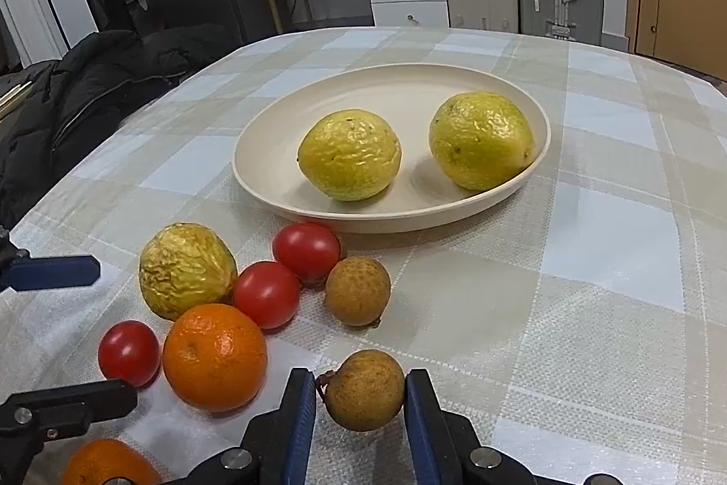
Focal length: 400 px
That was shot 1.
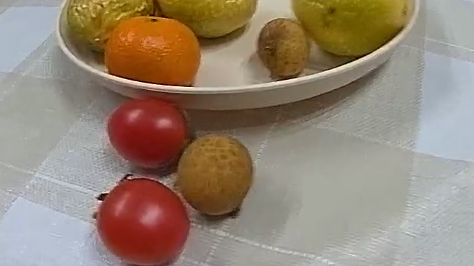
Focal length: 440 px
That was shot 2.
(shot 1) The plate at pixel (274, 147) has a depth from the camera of 26.7 centimeters.
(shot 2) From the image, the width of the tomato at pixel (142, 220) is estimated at 3.3 centimeters.
